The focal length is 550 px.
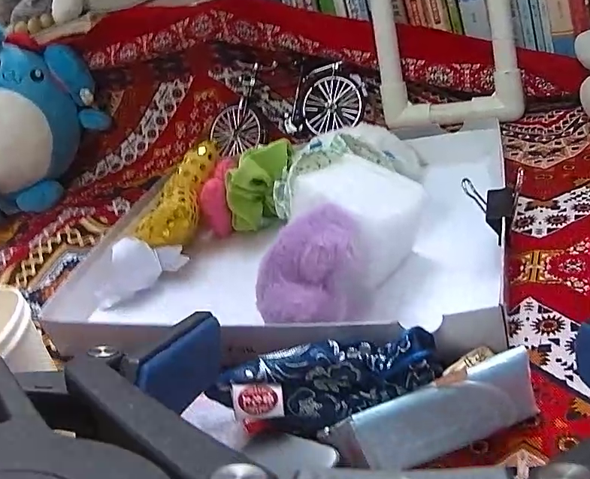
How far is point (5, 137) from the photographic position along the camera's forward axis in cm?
58.9

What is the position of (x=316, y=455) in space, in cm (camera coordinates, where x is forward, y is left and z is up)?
(20.3, -0.6, -8.2)

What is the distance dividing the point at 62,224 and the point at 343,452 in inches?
18.96

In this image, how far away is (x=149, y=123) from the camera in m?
0.66

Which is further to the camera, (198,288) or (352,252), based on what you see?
(198,288)

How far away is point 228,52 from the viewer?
1.877 ft

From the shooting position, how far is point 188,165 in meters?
0.46

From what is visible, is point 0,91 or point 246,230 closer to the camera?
point 246,230

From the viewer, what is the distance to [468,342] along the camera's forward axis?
0.812 ft

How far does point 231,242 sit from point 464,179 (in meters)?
0.18

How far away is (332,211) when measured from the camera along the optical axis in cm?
29.4

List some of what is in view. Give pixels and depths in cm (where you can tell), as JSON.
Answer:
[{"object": "white tray", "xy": [472, 306]}, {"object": "white sponge block", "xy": [359, 209], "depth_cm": 31.4}, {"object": "dark blue brocade pouch", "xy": [337, 374], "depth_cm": 22.2}, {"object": "toy bicycle", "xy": [298, 114], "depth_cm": 56.2}, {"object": "grey pack", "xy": [442, 419], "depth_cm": 20.7}, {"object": "purple fluffy ball", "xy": [310, 265], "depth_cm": 28.0}]

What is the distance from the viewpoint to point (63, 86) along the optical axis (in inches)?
24.82

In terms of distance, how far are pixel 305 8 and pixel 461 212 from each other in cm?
30.7

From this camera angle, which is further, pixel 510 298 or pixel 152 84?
pixel 152 84

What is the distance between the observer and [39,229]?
0.60m

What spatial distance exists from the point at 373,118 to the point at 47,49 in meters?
0.41

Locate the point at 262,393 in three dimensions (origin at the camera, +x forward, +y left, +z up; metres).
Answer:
(0.219, 0.014, -0.062)
